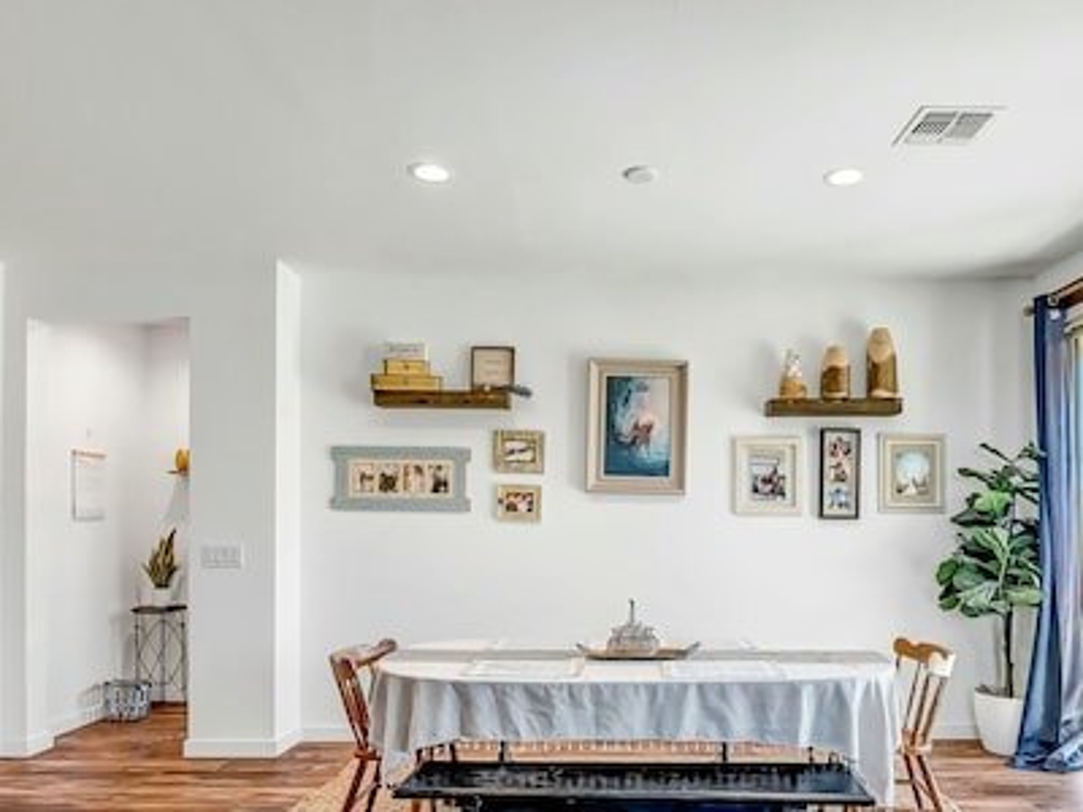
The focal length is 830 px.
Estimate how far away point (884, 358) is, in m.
4.469
